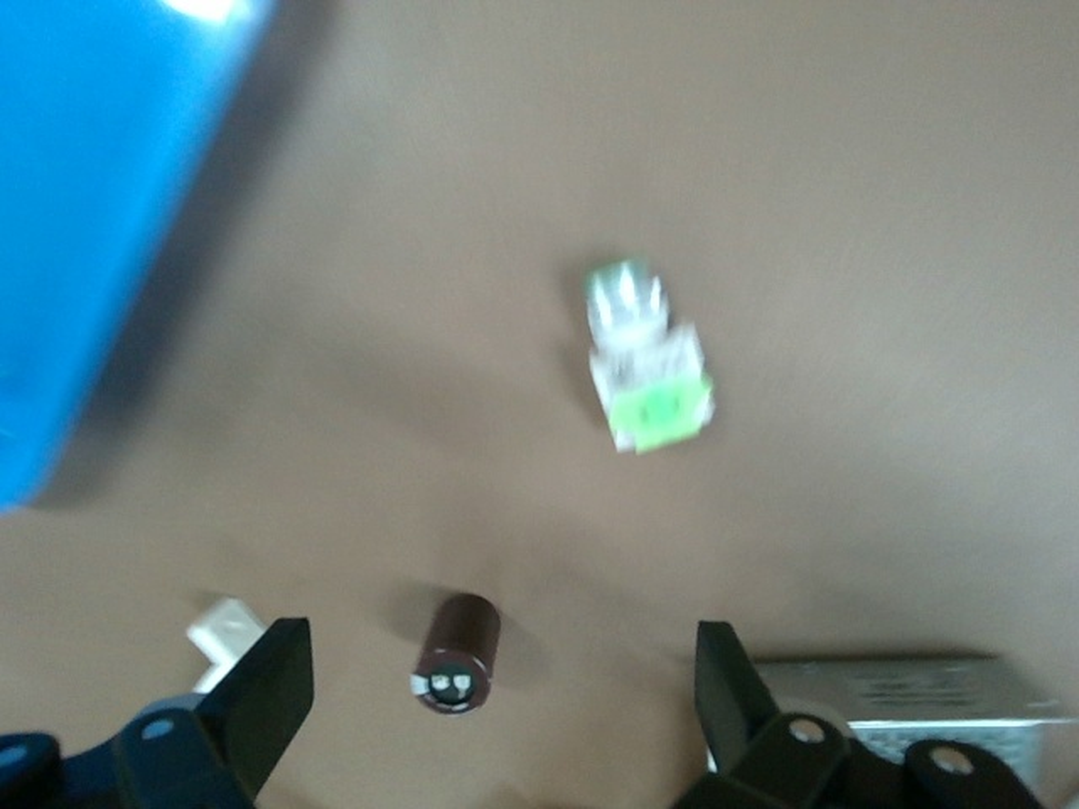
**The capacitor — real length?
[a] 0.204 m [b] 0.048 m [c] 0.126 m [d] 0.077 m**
b

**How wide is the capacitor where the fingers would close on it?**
0.028 m

